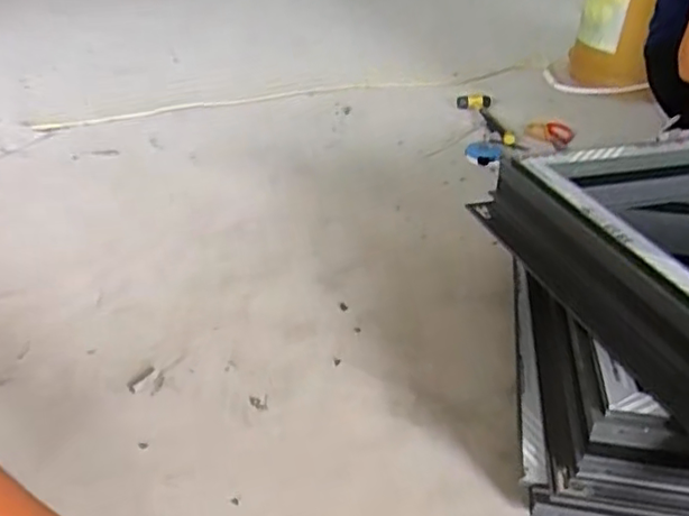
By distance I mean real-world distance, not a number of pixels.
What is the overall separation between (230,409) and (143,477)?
0.128 metres

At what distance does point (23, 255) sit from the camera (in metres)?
1.009

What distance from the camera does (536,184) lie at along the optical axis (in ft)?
2.443

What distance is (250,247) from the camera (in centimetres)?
107.6

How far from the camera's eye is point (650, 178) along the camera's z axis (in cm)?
84.2

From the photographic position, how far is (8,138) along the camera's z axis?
1317mm

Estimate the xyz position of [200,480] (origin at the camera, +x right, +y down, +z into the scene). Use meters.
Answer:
(-0.143, 0.222, 0.687)

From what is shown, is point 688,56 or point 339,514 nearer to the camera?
point 339,514

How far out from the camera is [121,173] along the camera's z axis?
1285 millimetres

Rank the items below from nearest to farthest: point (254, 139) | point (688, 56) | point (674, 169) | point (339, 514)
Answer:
1. point (339, 514)
2. point (674, 169)
3. point (688, 56)
4. point (254, 139)

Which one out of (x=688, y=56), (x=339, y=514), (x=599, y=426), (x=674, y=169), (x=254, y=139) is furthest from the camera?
(x=254, y=139)

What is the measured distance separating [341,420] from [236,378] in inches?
5.60

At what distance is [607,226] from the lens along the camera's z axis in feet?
2.183

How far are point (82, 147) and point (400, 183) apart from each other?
24.08 inches

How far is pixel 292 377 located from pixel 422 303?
21.0cm

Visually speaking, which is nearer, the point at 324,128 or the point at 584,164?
the point at 584,164

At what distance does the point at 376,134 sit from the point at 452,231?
42.4 cm

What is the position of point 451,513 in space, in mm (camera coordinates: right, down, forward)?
(103, 245, 664)

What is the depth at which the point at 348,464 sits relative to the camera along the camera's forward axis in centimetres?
71.0

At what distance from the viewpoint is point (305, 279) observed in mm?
1011

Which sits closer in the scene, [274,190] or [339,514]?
[339,514]

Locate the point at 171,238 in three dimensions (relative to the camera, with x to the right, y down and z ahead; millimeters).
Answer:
(-269, -30, 1073)

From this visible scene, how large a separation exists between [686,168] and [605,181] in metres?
0.102
